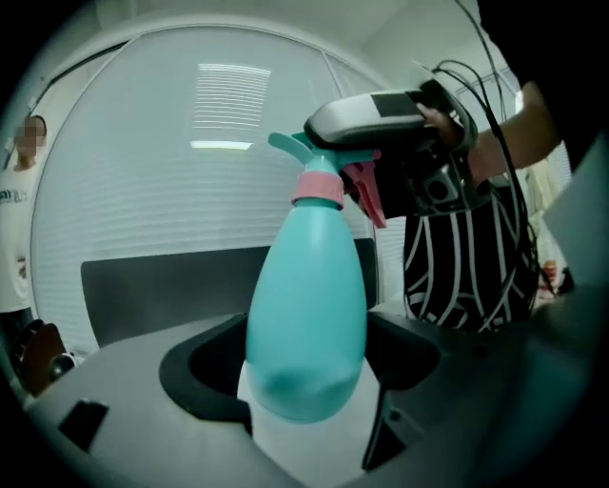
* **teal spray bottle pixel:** (309, 315)
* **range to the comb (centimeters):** not in view
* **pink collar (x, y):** (316, 189)
